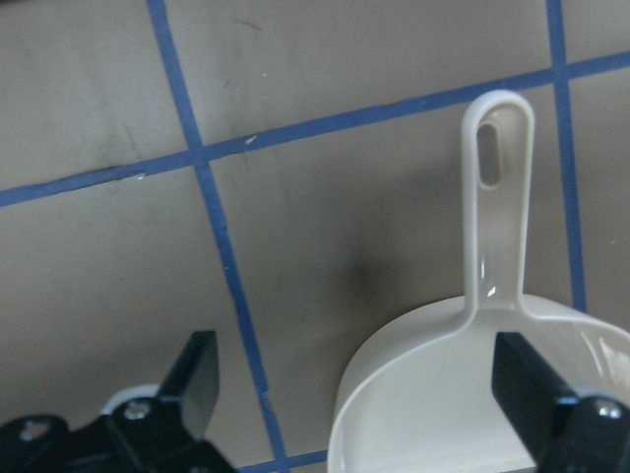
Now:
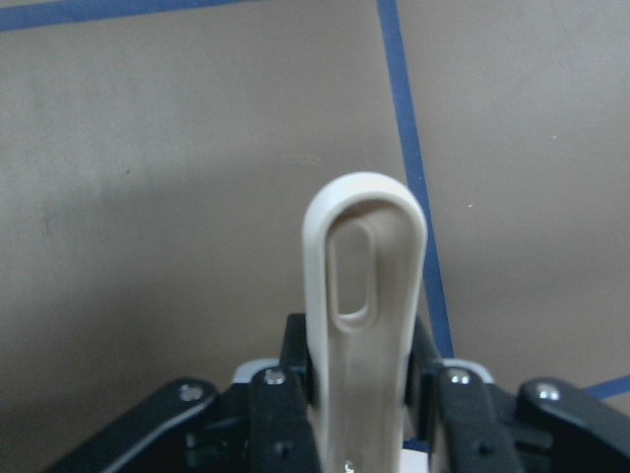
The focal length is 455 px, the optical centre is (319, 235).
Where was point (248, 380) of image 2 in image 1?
on the gripper
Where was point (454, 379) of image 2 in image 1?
on the gripper
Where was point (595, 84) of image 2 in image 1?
out of view
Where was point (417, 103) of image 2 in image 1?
[581, 170]
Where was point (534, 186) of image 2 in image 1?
out of view
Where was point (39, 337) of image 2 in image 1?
[321, 338]
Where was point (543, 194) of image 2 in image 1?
out of view
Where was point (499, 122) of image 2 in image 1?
out of view
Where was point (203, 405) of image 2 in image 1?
on the gripper
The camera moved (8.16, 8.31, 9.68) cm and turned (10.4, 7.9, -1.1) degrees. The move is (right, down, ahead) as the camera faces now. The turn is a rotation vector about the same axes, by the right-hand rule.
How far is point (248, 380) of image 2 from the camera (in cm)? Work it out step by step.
Same point in image 1: it moves with the camera, so can't triangulate
Estimated depth ≈ 11.3 cm
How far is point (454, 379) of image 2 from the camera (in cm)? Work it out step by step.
Same point in image 1: it moves with the camera, so can't triangulate
Estimated depth ≈ 10.5 cm
